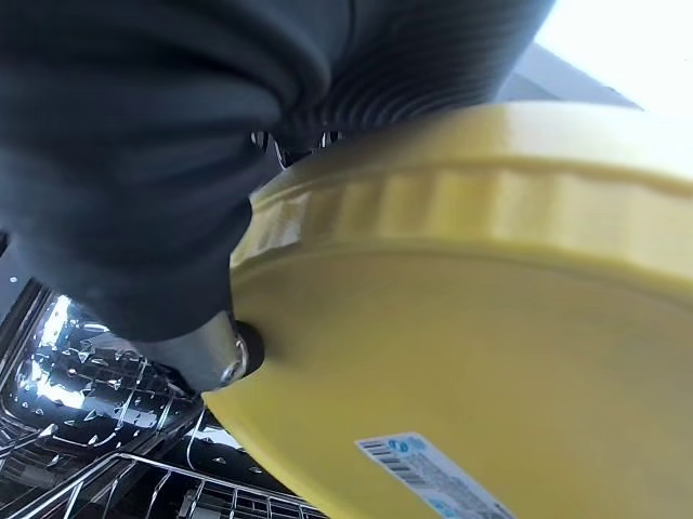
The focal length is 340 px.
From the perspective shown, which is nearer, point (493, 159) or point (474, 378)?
point (493, 159)

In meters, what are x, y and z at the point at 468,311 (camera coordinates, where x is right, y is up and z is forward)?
(0.030, -0.007, 0.073)

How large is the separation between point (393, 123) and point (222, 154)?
1.68 inches

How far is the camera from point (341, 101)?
2.94 inches

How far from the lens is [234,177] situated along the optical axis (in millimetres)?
61

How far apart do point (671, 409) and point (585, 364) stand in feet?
0.081

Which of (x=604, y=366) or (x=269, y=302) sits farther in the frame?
(x=269, y=302)

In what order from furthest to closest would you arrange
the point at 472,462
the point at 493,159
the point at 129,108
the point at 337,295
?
the point at 472,462
the point at 337,295
the point at 493,159
the point at 129,108

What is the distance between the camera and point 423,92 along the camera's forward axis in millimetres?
71

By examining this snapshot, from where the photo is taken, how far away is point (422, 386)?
0.330 feet

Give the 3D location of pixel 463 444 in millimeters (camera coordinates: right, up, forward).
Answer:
(47, -58, 118)

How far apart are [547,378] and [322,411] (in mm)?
82

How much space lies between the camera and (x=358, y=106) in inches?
2.99

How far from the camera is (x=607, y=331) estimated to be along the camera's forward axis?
64mm

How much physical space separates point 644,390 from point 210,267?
96 millimetres

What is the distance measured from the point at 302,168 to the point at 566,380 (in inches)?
3.20

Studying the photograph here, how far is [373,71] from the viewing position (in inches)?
2.60

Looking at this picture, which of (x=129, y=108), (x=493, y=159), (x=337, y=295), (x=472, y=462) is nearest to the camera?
(x=129, y=108)

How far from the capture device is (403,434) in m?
0.126

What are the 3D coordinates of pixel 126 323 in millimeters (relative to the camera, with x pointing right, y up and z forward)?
(-41, -9, 70)

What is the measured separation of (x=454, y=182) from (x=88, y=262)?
0.065 metres

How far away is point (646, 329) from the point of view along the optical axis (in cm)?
6.0

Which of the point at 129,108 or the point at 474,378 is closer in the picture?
the point at 129,108
